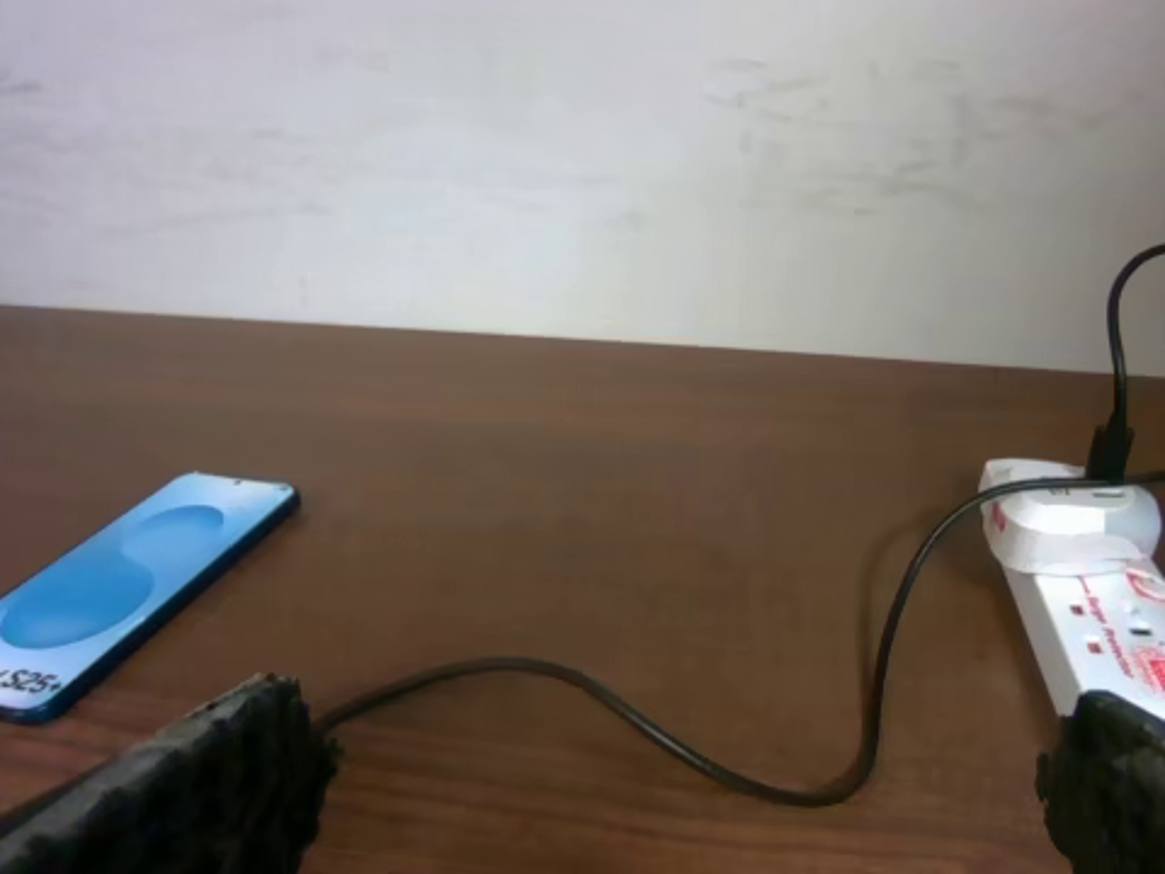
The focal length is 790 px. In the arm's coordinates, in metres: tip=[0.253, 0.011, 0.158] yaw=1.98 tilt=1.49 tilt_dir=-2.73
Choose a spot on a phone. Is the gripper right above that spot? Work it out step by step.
Phone: pixel (23, 659)
Where the gripper would land: below the image
Gap right in the image ≈ -0.264 m
Gap up in the image ≈ 0.159 m
Image right, in the arm's axes = (cos(yaw), sin(yaw)) = (cos(1.98), sin(1.98)) = (-0.398, 0.917)
Image up, in the arm's axes = (-sin(yaw), cos(yaw)) = (-0.917, -0.398)
Move = gap right · image right + gap up · image up = -0.264 · (-0.398, 0.917) + 0.159 · (-0.917, -0.398) = (-0.041, -0.305) m
New position = tip + move = (0.253, 0.011) + (-0.041, -0.305) = (0.212, -0.294) m
Length of the move = √((-0.041)² + (-0.305)²) = 0.308 m
Lined up (within 0.02 m)? 0.308 ≥ 0.02, so no
